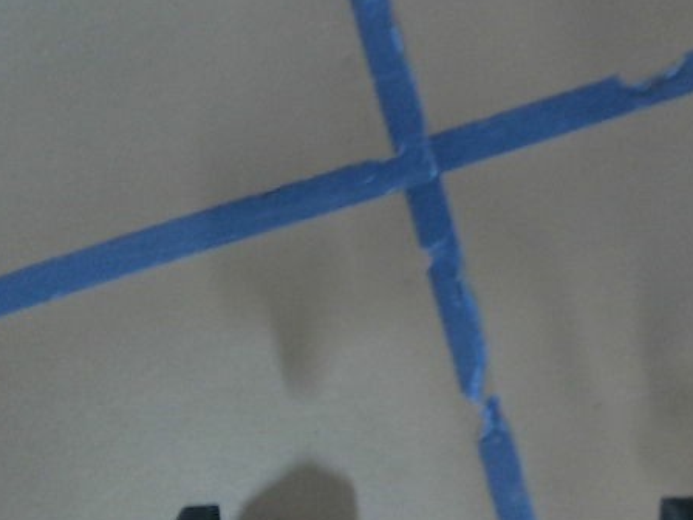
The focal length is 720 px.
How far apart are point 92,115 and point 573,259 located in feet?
0.415

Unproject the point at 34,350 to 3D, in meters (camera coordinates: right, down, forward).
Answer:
(-0.080, 0.023, 0.189)

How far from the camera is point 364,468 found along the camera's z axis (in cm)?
18.9

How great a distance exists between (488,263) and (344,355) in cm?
4.4

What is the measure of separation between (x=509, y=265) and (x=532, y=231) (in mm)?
10

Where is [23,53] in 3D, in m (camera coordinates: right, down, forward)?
(-0.080, -0.051, 0.181)

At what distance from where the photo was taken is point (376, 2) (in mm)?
176

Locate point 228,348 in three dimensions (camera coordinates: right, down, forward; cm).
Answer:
(-3.0, 2.3, 18.7)

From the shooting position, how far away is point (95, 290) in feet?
0.613

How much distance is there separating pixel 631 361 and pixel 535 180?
0.176ft

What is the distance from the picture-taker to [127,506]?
0.633ft

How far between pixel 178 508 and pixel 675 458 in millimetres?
132

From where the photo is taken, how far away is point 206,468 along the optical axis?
191mm

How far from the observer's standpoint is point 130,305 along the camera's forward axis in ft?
0.613

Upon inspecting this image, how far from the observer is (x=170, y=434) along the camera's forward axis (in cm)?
19.0

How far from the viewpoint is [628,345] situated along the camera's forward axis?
18.3 centimetres

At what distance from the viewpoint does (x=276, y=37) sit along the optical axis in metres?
0.178

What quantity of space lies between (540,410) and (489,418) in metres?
0.014
